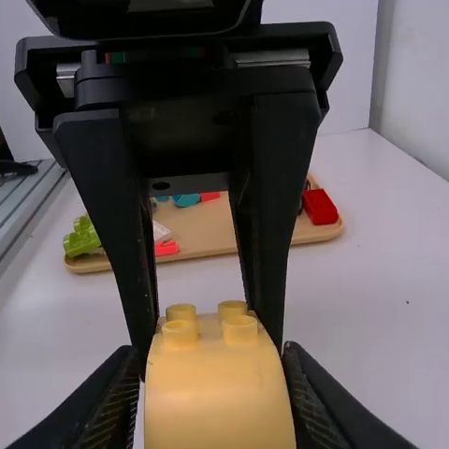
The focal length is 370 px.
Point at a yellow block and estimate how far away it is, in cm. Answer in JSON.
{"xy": [216, 392], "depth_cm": 8.0}
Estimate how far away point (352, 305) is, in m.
0.371
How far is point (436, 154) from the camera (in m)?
0.608
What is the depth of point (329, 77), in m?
0.122
